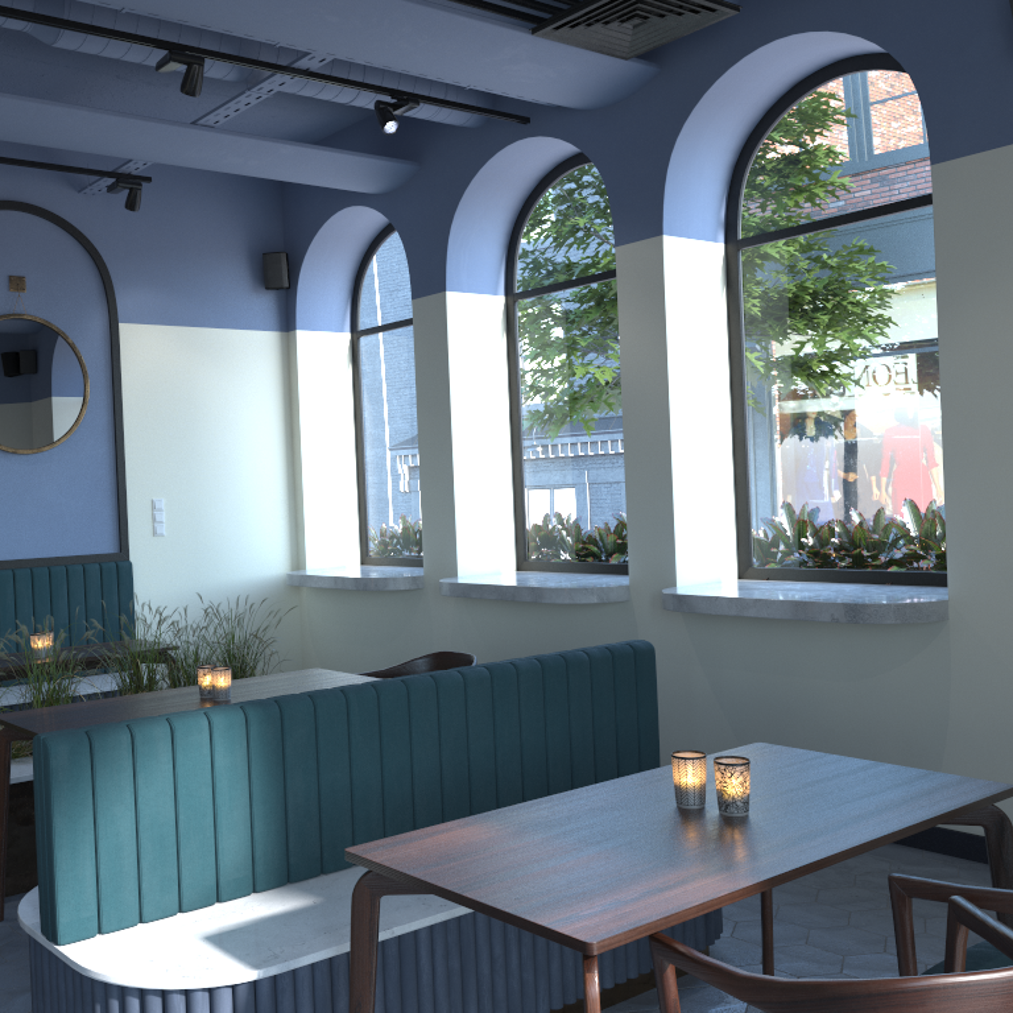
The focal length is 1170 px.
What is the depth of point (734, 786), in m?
2.569
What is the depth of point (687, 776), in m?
2.644
